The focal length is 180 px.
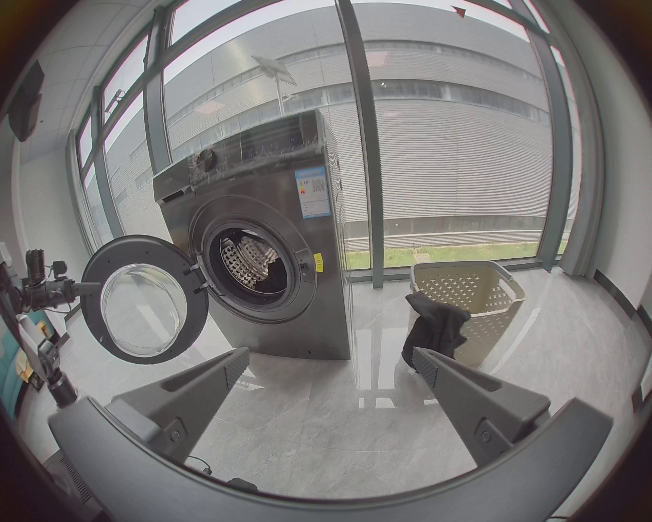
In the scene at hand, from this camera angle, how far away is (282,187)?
1.264ft

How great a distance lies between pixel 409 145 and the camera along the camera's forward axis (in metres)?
0.773

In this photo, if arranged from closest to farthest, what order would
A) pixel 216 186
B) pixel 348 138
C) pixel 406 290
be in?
pixel 216 186 < pixel 348 138 < pixel 406 290

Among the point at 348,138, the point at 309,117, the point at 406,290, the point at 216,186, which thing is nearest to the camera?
the point at 309,117

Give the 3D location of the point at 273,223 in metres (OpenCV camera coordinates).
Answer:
(-0.135, -0.096, 0.440)

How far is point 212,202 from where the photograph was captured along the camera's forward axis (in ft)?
1.401

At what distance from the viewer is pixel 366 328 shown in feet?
2.728

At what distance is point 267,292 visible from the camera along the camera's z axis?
67.3 cm

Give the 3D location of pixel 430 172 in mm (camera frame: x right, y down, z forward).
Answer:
(573, -490, 828)

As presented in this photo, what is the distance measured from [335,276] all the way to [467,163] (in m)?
1.018

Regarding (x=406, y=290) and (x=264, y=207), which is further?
(x=406, y=290)

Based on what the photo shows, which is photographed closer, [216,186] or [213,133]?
[216,186]

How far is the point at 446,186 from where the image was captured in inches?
33.35

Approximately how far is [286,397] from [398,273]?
94.9cm

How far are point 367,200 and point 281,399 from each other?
1.024 metres

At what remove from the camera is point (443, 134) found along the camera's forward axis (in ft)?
2.322

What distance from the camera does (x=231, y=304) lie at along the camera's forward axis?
0.621 metres

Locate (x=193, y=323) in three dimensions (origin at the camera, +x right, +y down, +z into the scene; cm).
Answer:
(-49.0, 22.9, 53.5)

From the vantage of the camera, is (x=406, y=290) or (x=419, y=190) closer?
(x=419, y=190)

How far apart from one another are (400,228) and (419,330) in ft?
2.355

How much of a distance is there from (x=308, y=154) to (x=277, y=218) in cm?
17.2

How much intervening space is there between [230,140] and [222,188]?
4.82 inches

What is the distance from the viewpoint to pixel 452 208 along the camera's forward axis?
90.3cm
